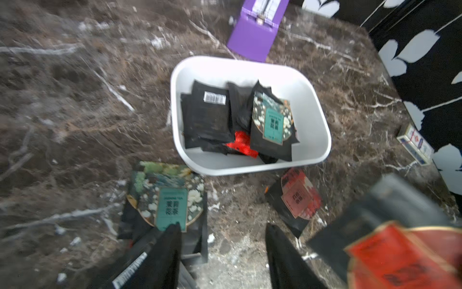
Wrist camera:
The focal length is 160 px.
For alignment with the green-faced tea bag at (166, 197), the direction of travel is left.
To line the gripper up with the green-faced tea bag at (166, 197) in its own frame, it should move 8 centimetres to the left and 6 centimetres down.
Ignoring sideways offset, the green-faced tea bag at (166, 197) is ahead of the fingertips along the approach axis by 9 centimetres.
